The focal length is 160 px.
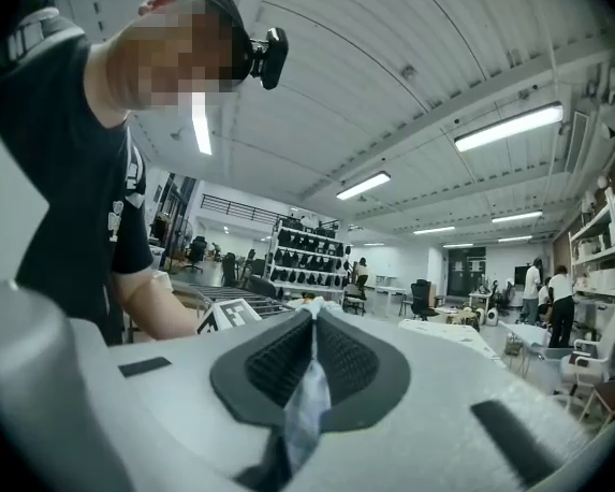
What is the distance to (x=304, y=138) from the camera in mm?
2052

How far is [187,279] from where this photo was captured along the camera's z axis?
141.85 inches

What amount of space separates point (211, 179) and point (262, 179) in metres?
1.218

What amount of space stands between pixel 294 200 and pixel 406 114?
3233 mm

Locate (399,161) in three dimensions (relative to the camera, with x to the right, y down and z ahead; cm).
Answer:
(147.1, -132.1, 213.3)

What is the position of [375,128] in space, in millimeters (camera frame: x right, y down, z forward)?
(849, -1469, 1624)

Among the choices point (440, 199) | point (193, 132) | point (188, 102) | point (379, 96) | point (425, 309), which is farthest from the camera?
point (425, 309)

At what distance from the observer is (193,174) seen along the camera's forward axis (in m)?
3.125

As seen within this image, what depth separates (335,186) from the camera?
3287 millimetres

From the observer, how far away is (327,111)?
1.512m

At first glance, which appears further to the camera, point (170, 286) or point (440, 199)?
point (440, 199)

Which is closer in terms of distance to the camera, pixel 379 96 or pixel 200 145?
pixel 379 96

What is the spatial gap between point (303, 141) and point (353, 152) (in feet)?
2.605

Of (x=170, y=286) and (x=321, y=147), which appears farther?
(x=321, y=147)

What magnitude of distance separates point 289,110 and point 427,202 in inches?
128.71

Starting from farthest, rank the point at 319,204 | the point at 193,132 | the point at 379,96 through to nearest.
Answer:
1. the point at 319,204
2. the point at 193,132
3. the point at 379,96

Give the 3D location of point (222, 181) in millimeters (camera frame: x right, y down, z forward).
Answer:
(-2043, -1512, 3428)

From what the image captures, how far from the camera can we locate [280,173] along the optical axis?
125.93 inches

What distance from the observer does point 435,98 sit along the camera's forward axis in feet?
3.140

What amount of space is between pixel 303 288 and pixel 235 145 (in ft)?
10.449

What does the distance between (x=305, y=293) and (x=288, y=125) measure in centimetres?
362.0

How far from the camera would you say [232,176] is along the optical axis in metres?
3.502

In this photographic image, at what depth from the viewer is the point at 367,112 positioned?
141.1 centimetres
